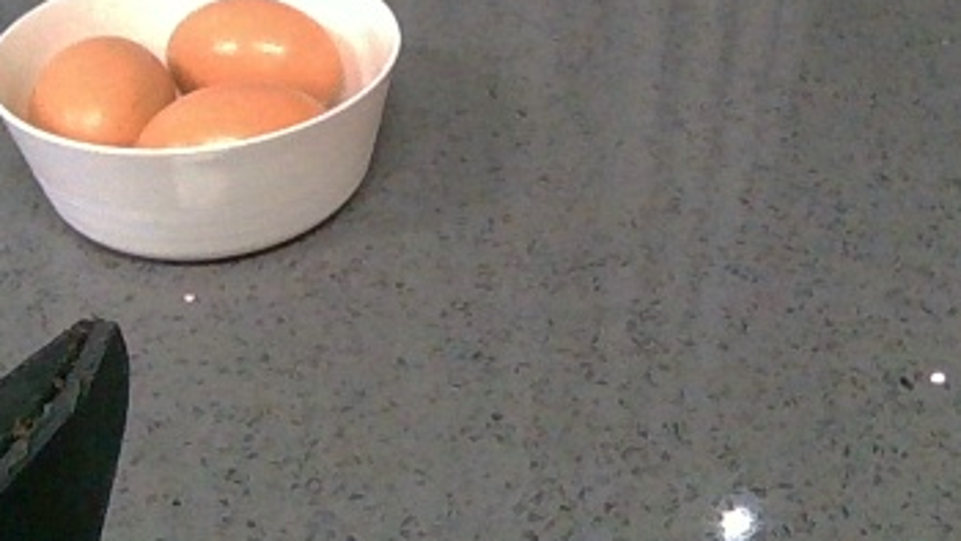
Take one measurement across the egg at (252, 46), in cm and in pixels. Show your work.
Physical size ≈ 5.5 cm
Edge pixels: (170, 37), (339, 57)
Size in the image = sqrt((339 - 170)^2 + (57 - 37)^2) = 170 px
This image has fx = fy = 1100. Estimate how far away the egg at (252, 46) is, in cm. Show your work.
Distance = focal length * physical size / size in the image = 1100 * 5.5 / 170 = 35.6 cm
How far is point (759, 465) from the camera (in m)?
0.251
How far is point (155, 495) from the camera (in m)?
0.242
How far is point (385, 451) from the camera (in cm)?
25.4
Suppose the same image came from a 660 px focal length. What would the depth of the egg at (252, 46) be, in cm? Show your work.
Distance = focal length * physical size / size in the image = 660 * 5.5 / 170 = 21.4 cm
